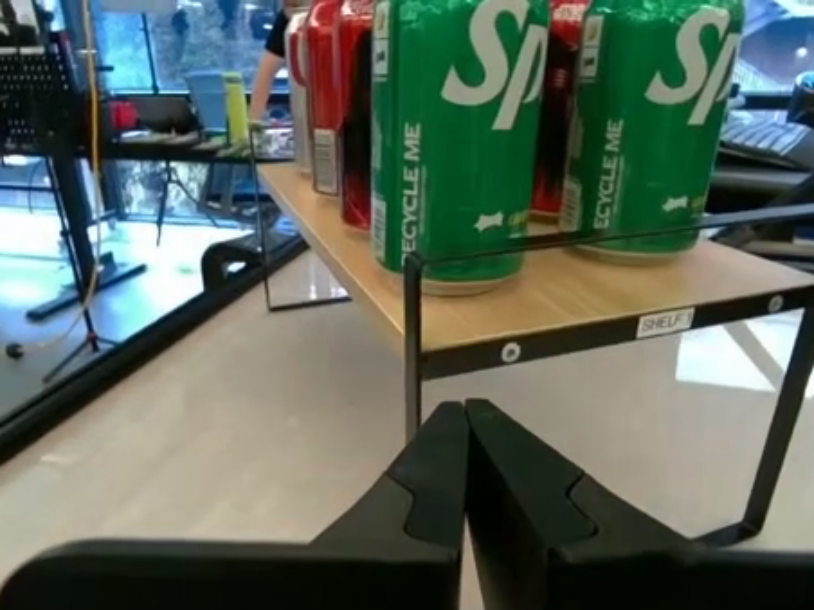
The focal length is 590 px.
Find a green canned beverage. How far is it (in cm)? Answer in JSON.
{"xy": [456, 47], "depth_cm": 19.0}
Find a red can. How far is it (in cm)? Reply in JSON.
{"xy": [553, 186], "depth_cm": 32.2}
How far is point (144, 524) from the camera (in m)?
0.322
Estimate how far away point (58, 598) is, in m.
0.037
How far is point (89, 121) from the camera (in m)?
2.287
